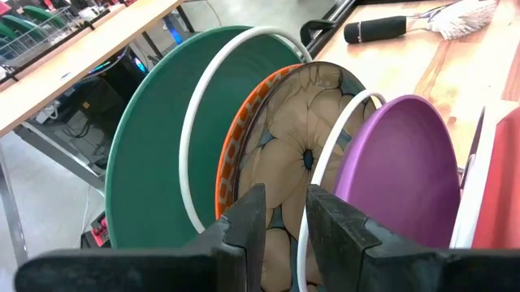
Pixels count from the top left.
**If the camera rolled a full turn around its lens axis, which side of the image would the purple plate at <398, 178> be on, left or right?
A. left
B. right**
B.

**Suppose the planner flips the frame vertically. Which side, left or right, holds the purple plate at <398, 178>?
A. left
B. right**
B.

